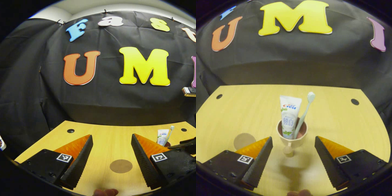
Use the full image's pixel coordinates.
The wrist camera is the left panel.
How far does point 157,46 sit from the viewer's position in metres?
0.398

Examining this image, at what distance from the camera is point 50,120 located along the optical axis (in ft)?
2.315

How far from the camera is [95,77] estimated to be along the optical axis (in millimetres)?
558

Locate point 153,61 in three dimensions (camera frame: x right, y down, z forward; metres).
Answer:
(0.348, -0.279, 0.429)

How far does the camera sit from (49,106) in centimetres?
67.4

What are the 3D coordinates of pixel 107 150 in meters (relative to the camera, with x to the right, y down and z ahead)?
(0.031, 0.274, 0.325)

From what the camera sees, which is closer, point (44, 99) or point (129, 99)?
point (129, 99)

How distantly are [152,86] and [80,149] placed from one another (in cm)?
54.5

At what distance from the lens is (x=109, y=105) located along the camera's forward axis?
0.549 m

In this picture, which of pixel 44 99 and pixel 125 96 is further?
pixel 44 99

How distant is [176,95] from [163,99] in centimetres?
11.8

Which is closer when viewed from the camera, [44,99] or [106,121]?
[106,121]

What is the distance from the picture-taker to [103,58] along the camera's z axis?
21.11 inches

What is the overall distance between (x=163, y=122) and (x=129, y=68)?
0.510 m

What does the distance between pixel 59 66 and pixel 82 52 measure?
8.90 inches

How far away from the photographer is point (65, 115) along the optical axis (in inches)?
26.49

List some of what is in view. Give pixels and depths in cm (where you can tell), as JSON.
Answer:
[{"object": "coaster", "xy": [121, 166]}, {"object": "toothpaste tube", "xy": [162, 136], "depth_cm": 20.1}]
